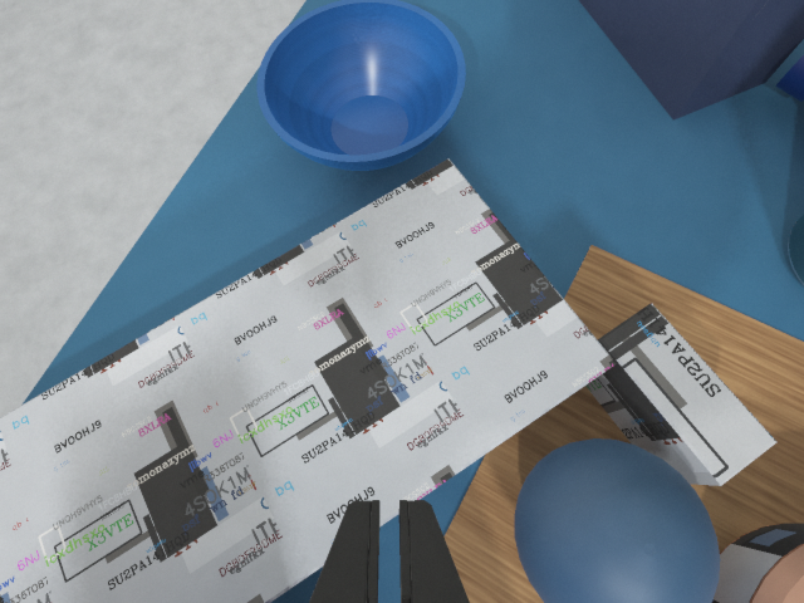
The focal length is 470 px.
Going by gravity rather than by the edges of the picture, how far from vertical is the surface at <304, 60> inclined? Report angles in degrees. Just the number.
32
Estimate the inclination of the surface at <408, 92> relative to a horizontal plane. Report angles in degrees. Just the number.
45
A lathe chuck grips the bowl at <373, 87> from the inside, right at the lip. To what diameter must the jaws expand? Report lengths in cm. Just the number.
8.4
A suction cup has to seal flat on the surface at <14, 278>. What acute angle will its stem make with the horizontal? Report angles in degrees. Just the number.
90
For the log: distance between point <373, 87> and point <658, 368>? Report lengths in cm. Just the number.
18.4
